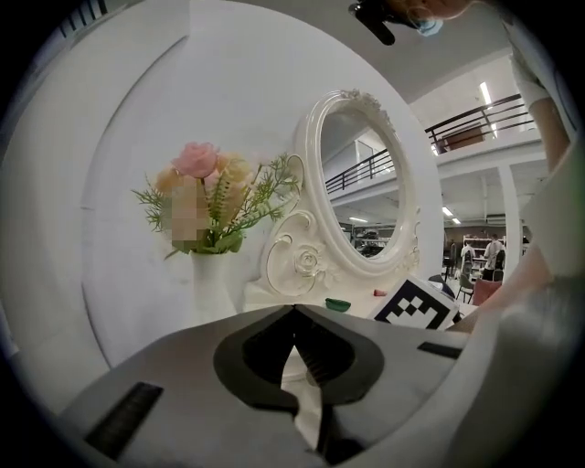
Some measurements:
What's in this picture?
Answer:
A gripper faces a white vanity with an ornate mirror and a vase of flowers, with a large two-level indoor space behind.
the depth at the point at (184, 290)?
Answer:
9.2 in
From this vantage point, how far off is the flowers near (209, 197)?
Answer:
4.9 in
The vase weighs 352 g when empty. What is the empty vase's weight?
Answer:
352 g
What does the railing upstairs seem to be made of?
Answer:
Probably metal
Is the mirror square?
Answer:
No, it's oval.
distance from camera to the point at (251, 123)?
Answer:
11.2 in
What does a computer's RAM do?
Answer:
Temporarily holds data in use
